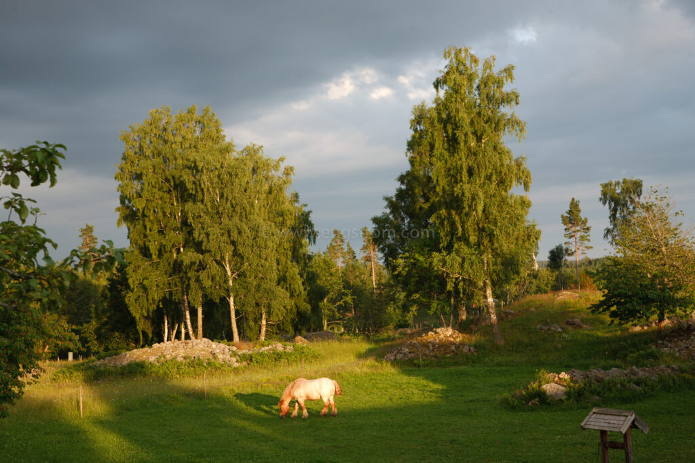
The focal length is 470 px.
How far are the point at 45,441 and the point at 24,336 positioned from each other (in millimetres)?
3375

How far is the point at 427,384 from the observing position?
23.6 meters

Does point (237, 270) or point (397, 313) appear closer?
point (237, 270)

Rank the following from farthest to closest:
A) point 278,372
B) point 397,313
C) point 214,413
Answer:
point 397,313
point 278,372
point 214,413

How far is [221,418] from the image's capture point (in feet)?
58.0

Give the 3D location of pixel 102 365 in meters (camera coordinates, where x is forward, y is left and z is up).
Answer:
(31.52, 16.34, -8.95)

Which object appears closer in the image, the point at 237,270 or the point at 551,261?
the point at 237,270

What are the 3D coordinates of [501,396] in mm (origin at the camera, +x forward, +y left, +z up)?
(19344, -6283, -6741)

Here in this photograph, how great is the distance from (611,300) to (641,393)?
10799 millimetres

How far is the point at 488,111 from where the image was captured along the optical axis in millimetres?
33156

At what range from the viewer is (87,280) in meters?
73.8

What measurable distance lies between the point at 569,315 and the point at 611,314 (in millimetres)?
10824

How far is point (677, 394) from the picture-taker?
1677 cm

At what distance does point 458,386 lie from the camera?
22891 millimetres

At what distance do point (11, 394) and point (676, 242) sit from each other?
30.7 metres

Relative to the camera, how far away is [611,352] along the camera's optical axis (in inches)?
1075

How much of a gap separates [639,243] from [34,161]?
98.8 feet

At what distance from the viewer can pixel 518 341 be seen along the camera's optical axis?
32188 millimetres

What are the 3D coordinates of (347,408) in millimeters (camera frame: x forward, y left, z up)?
(19000, -14, -7112)

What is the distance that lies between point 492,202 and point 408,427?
19.8 metres

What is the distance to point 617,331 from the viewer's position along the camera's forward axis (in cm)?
3161

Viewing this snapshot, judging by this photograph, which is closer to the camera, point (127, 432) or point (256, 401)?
point (127, 432)

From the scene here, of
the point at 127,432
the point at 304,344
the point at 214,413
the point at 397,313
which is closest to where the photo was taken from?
the point at 127,432
